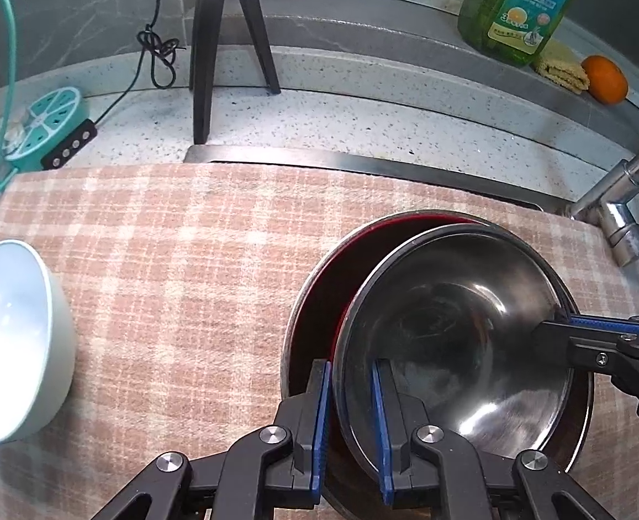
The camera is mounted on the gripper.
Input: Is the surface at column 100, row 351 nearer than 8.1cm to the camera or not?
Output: No.
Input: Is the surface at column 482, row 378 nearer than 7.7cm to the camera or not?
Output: No.
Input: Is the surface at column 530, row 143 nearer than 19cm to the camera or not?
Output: No.
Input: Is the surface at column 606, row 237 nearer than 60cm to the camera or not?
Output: Yes.
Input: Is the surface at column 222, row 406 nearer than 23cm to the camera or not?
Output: Yes.
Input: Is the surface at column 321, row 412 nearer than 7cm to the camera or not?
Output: No.
